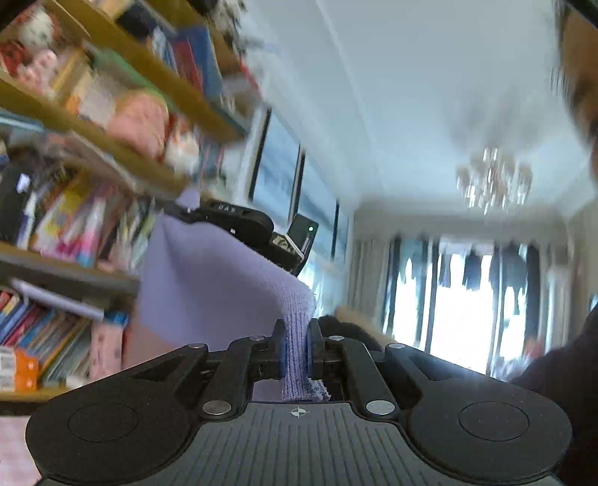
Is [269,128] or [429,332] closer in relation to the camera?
[269,128]

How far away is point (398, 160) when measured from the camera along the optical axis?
2438mm

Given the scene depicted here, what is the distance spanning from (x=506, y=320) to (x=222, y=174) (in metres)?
3.444

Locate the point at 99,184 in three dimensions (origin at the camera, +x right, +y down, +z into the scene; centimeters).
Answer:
(-48.9, -18.2, 53.7)

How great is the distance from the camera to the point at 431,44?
3.855 ft

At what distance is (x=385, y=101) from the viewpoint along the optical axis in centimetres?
178.2

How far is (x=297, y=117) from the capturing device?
1.920m

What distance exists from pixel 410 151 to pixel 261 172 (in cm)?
148.1

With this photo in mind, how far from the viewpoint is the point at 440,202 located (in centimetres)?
293.8

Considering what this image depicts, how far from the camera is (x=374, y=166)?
2.613 metres

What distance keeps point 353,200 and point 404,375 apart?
3.336 m

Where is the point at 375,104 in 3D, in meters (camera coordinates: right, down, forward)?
(0.573, -1.168, 1.836)

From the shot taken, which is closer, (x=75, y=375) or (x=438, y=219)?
(x=75, y=375)

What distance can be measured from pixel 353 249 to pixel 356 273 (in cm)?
29.5

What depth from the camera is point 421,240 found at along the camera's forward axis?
320.3 centimetres

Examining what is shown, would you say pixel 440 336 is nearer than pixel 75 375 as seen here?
No

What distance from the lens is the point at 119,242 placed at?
605 mm

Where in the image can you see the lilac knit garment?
[209, 276]
